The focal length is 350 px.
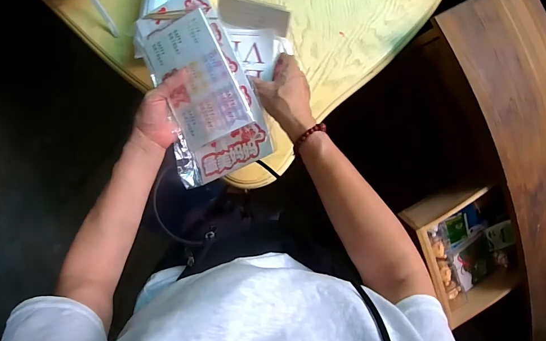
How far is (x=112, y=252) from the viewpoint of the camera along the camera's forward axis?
1.191 ft

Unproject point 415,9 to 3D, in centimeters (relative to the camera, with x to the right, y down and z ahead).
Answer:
(29.7, -31.2, 59.8)

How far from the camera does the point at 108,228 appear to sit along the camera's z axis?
365 mm

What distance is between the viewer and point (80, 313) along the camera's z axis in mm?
258

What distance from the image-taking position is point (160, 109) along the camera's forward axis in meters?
0.433

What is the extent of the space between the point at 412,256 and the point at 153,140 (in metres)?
0.343

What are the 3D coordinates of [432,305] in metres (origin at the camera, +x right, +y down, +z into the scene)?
(0.158, 0.126, 0.290)

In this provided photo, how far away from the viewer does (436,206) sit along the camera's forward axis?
0.634 meters

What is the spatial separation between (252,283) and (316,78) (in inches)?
16.16

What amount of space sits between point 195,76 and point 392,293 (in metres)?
0.346

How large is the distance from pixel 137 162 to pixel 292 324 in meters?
0.277

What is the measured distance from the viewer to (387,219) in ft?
1.169

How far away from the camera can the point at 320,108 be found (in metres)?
0.588

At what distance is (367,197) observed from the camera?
1.208 feet

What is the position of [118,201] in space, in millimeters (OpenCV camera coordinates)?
(-182, 38, 383)

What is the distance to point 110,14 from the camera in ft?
1.773
